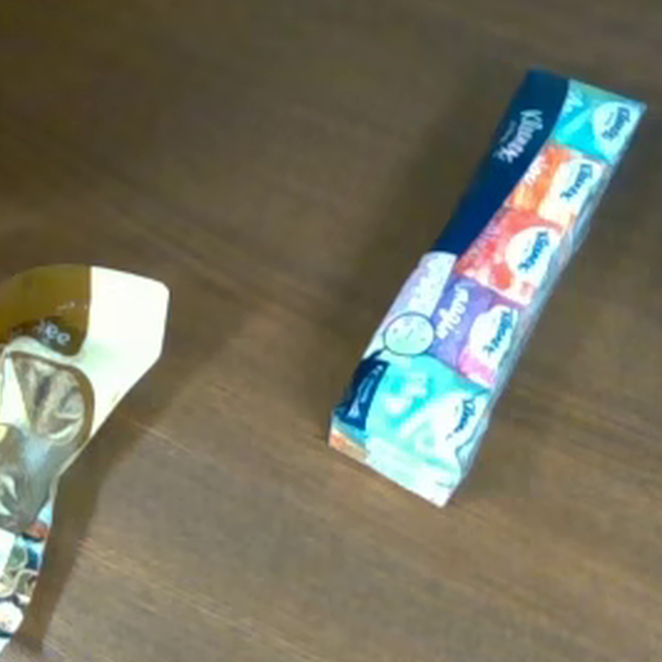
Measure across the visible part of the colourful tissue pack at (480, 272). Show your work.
Real size: about 6.5 cm
Opposite edges: (434, 248), (542, 305)
Apparent size = sqrt((542 - 434)^2 + (305 - 248)^2) = 122 px
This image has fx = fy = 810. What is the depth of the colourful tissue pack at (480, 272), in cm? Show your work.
Depth = focal length * real size / apparent size = 810 * 6.5 / 122 = 43.2 cm
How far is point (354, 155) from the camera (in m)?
0.537
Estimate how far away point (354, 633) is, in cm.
42.0
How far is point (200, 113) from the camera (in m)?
0.557
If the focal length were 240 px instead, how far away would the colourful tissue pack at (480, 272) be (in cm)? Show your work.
Depth = focal length * real size / apparent size = 240 * 6.5 / 122 = 12.8 cm
